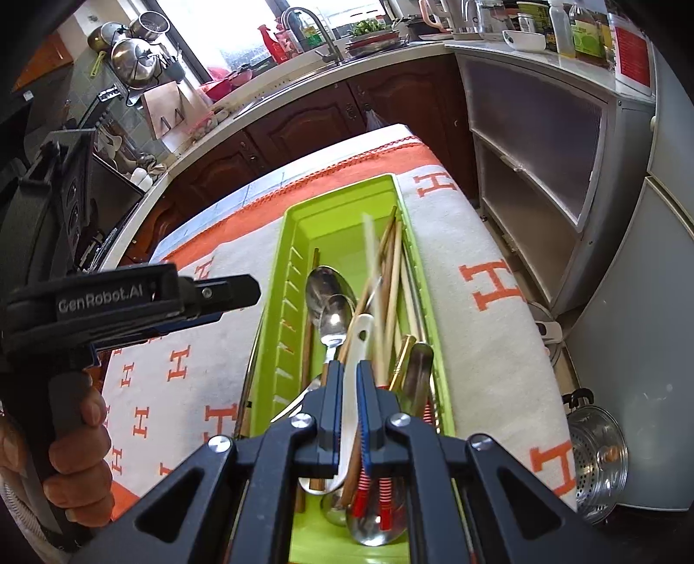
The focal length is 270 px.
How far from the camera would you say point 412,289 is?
7.97 inches

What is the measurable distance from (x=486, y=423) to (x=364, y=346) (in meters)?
0.093

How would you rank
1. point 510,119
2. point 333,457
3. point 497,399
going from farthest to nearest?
point 510,119 → point 497,399 → point 333,457

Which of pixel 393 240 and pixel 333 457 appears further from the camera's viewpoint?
pixel 393 240

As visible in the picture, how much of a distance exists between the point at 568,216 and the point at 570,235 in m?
0.064

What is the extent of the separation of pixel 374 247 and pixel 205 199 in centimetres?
93.3

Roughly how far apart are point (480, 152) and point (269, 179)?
0.753 m

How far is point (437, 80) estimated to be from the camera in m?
0.613

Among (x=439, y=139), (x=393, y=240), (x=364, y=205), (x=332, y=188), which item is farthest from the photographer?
(x=439, y=139)

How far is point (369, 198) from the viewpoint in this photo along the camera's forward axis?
25.3 centimetres

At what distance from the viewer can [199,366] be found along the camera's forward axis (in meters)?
0.256

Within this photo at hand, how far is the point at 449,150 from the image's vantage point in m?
0.832

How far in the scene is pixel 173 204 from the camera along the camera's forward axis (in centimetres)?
77.8

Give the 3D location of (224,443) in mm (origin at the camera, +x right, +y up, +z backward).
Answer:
(-37, -43, -65)

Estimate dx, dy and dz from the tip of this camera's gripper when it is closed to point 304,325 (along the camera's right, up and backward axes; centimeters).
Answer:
(-3.9, 1.4, -9.7)

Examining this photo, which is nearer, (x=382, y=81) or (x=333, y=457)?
(x=333, y=457)

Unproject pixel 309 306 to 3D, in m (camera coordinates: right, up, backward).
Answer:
(-0.031, -0.006, -0.212)

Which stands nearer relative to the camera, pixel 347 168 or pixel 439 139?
pixel 347 168

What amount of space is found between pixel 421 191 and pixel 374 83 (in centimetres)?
66.2

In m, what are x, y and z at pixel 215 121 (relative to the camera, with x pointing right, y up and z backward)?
(-0.616, 0.827, -0.920)

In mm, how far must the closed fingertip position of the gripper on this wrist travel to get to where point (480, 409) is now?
90

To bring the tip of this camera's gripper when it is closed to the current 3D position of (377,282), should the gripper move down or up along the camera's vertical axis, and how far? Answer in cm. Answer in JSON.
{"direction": "up", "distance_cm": 5.0}

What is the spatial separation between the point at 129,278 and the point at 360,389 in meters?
0.097

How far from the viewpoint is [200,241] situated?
431mm

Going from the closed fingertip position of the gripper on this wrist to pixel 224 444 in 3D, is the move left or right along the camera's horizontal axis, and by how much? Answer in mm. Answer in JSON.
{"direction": "left", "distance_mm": 38}

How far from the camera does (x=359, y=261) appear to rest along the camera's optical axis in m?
0.247

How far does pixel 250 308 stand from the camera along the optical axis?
0.895 feet
